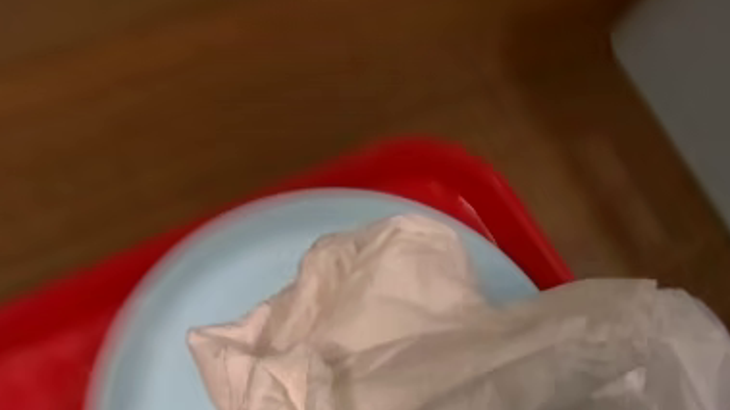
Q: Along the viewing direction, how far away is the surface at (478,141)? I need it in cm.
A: 28.8 centimeters
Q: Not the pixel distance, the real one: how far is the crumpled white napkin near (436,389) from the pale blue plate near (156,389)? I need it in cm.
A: 14.5 centimeters
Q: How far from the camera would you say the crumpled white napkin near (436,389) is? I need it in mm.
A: 92 millimeters
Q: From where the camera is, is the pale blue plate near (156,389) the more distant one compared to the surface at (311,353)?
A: yep
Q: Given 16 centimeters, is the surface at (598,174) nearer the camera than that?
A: nope
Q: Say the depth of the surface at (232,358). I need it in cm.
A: 10.7 centimeters
